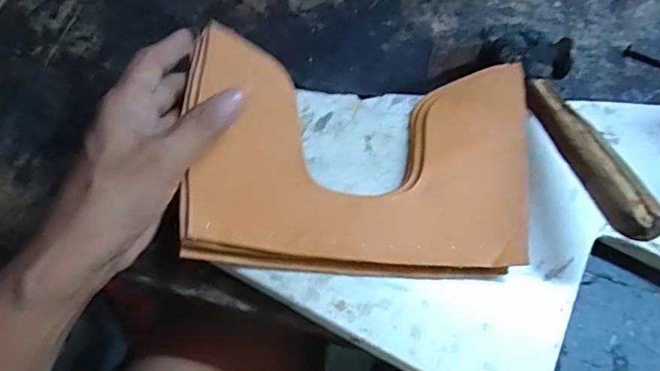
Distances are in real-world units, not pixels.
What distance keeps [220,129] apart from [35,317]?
0.418ft

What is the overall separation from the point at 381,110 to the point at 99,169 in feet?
0.61

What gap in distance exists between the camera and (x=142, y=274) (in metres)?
0.32

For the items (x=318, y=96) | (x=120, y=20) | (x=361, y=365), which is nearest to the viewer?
(x=318, y=96)

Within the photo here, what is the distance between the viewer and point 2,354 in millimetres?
238

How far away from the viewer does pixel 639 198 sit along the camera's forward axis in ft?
0.88

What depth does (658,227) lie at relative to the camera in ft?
0.86

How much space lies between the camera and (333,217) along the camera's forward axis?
11.74 inches

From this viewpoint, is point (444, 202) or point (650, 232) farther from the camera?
point (444, 202)

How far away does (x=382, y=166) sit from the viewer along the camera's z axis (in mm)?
337

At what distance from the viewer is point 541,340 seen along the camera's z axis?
11.53 inches

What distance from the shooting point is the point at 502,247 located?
0.30 meters

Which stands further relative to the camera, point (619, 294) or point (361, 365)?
point (361, 365)

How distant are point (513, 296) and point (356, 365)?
19.1 centimetres

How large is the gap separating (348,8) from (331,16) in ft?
0.05

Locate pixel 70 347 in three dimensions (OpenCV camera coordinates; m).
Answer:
(-0.324, 0.201, 0.641)

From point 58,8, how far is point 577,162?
390mm

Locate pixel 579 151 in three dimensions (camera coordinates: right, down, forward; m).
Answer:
(0.143, -0.019, 0.294)

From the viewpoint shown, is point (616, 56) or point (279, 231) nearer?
point (279, 231)

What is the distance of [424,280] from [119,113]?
0.19 metres

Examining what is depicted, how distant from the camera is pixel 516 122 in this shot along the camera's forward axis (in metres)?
0.33

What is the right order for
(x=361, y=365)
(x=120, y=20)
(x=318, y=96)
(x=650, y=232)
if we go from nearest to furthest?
1. (x=650, y=232)
2. (x=318, y=96)
3. (x=120, y=20)
4. (x=361, y=365)

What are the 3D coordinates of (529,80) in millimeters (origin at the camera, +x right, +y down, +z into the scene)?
(131, -69, 337)
